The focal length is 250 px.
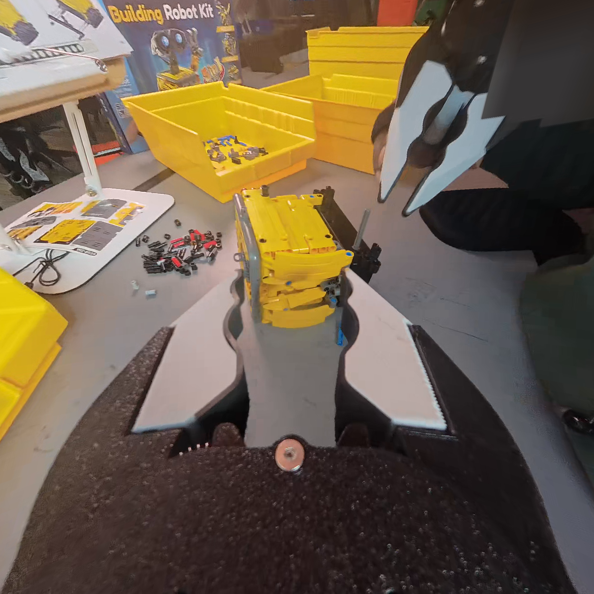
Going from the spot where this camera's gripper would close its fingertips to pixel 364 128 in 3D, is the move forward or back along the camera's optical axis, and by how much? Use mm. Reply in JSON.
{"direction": "forward", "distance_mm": 257}

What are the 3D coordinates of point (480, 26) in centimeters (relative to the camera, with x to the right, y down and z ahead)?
(12.6, -18.6, 17.1)

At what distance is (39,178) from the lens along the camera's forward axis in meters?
1.802

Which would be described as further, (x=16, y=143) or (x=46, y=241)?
(x=16, y=143)

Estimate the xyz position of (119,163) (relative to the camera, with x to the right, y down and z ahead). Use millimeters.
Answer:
(-366, -275, 515)

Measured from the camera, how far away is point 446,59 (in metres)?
0.177

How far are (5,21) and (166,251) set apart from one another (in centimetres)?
23.5

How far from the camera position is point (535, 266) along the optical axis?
0.291m

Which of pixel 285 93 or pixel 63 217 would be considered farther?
pixel 285 93

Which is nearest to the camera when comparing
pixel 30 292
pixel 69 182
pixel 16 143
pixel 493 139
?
pixel 493 139

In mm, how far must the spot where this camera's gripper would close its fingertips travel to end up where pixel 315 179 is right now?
359

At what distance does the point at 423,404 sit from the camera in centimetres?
6.6

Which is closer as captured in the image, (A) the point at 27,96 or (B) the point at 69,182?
(A) the point at 27,96

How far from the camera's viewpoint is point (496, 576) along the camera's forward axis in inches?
1.50

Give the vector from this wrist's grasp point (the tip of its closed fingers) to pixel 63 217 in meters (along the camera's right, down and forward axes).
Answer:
(-0.339, -0.102, 0.209)

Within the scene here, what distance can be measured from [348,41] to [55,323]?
79.2cm

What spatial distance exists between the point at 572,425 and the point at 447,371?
175 millimetres

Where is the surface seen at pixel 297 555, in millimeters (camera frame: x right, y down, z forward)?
(0, 41, 40)

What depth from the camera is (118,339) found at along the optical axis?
238 mm

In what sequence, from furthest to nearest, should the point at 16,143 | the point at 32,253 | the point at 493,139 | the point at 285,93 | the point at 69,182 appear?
the point at 16,143
the point at 285,93
the point at 69,182
the point at 32,253
the point at 493,139

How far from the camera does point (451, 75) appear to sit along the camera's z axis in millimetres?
174

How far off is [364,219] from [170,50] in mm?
608

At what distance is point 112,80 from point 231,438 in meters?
0.455

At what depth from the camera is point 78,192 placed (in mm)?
436

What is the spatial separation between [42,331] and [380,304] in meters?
0.253

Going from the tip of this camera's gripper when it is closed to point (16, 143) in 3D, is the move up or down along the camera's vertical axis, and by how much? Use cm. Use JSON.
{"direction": "up", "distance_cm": 100.1}

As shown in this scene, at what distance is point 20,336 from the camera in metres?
0.180
